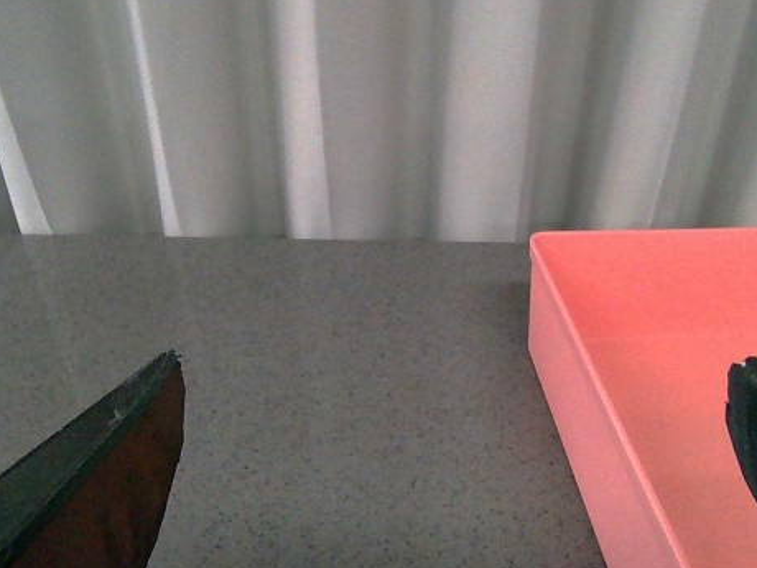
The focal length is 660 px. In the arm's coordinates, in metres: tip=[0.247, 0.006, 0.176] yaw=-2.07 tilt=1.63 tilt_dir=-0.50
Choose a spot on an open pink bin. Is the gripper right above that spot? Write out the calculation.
Open pink bin: at (571, 384)
Going straight down, the gripper lands: below the picture
Gap right in the picture ≈ 0.103 m
Gap up in the picture ≈ 0.249 m
Picture right, in the arm's axes = (cos(yaw), sin(yaw)) = (cos(-2.07), sin(-2.07)) = (-0.479, -0.878)
Picture up, in the arm's axes = (-sin(yaw), cos(yaw)) = (0.878, -0.479)
Move = gap right · picture right + gap up · picture up = 0.103 · (-0.479, -0.878) + 0.249 · (0.878, -0.479) = (0.169, -0.210) m
Goal = tip + move = (0.247, 0.006) + (0.169, -0.210) = (0.416, -0.204) m
Distance to move = √(0.169² + (-0.210)²) = 0.270 m
Lined up (within 0.02 m)? 0.270 ≥ 0.02, so no
